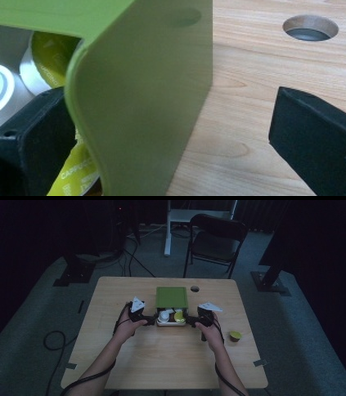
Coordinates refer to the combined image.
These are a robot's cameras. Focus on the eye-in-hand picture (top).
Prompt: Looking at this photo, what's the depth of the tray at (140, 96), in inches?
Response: 4.0 in

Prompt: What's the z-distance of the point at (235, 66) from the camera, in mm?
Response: 244 mm

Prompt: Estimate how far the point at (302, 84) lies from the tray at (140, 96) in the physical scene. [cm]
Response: 16.9 cm

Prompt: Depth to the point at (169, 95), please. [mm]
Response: 133 mm

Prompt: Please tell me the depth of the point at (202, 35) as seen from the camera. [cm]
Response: 16.6 cm

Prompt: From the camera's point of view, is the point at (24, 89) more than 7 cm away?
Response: yes

